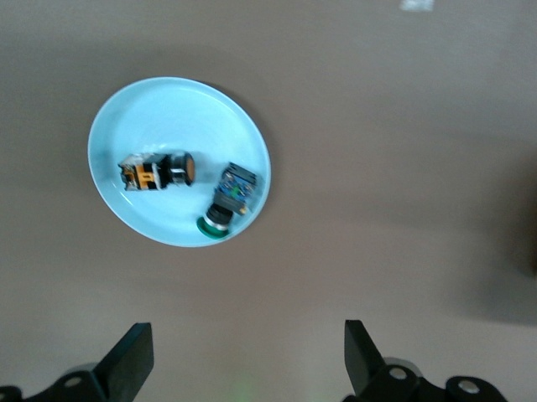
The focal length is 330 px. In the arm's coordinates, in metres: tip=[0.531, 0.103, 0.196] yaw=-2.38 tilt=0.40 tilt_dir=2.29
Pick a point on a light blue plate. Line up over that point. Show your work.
Light blue plate: at (164, 115)
Spot straight below the gripper: (263, 173)
Offset right in the image ≈ -0.097 m
Offset up in the image ≈ 0.061 m
Image right, in the arm's axes = (cos(yaw), sin(yaw)) = (cos(-2.38), sin(-2.38)) = (-0.724, -0.690)
Image up, in the arm's axes = (-sin(yaw), cos(yaw)) = (0.690, -0.724)
Move = offset right × image right + offset up × image up = -0.097 × (-0.724, -0.690) + 0.061 × (0.690, -0.724) = (0.112, 0.023) m
Target = tip + move = (0.531, 0.103) + (0.112, 0.023) = (0.643, 0.126) m
Distance to move = √(0.112² + 0.023²) = 0.114 m
Already lined up (within 0.02 m)? 0.114 ≥ 0.02, so no
